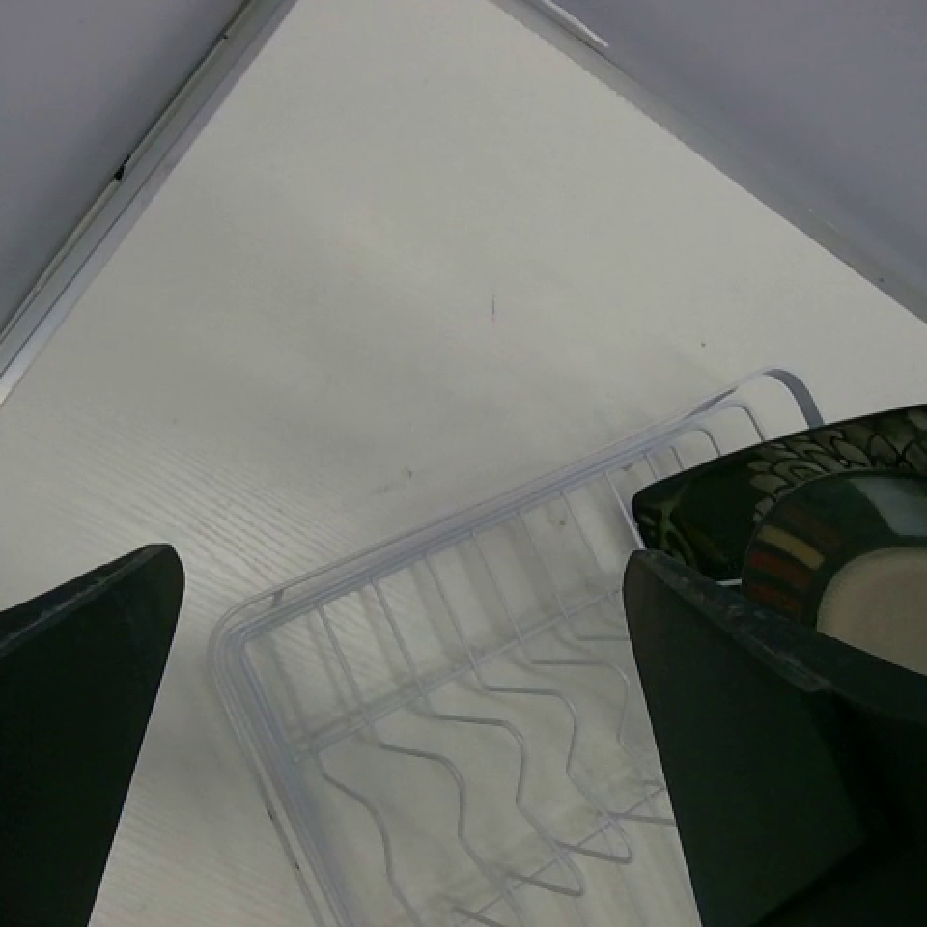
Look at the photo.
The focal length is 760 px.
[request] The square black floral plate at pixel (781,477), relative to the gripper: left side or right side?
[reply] Right.
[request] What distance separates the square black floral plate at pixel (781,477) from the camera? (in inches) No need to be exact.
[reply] 13 in.
